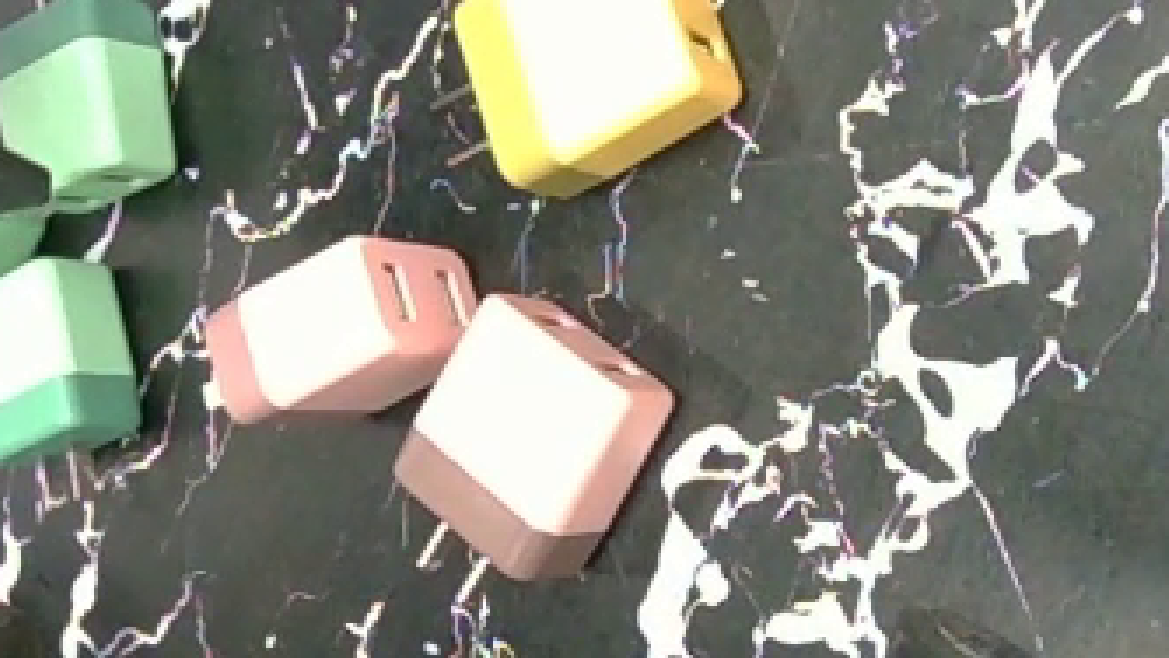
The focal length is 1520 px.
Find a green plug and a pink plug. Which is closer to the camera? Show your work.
Green plug: pixel (78, 64), depth ≈ 37.0 cm
Pink plug: pixel (337, 334), depth ≈ 30.7 cm
Compare the depths: 30.7 < 37.0
Closer: pink plug
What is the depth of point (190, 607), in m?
0.391
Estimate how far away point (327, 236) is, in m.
0.360
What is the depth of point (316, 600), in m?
0.365
